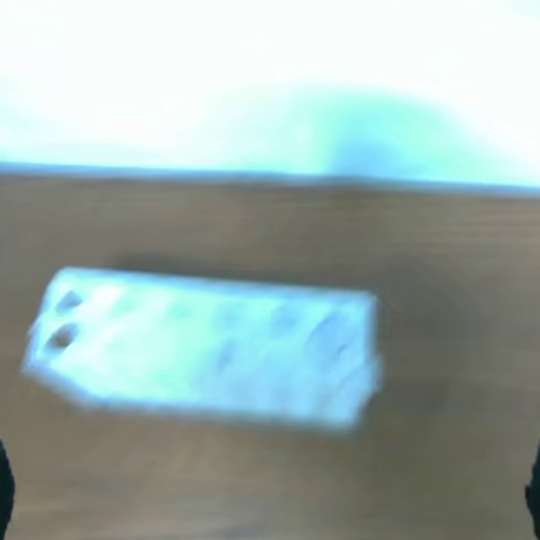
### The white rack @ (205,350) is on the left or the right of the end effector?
left

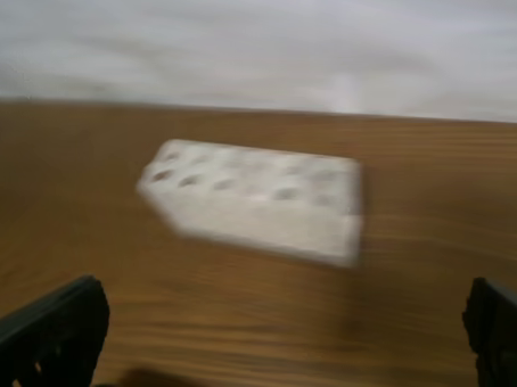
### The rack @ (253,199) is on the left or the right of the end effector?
left

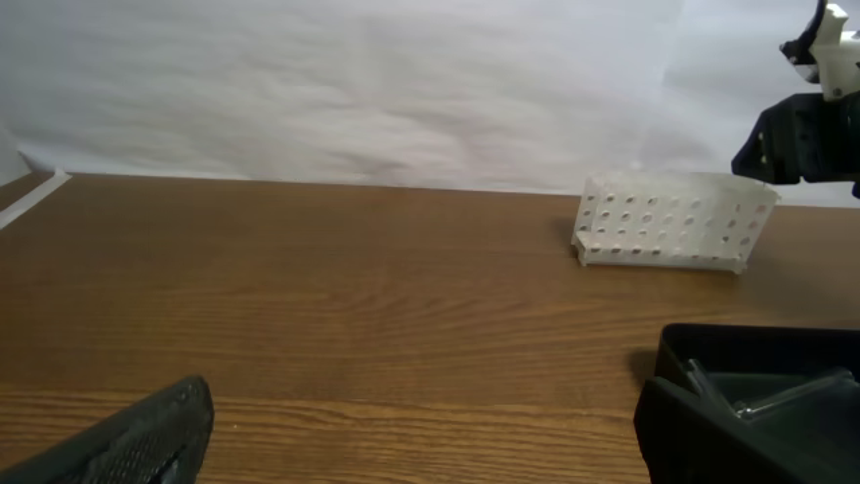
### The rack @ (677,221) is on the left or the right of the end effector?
right

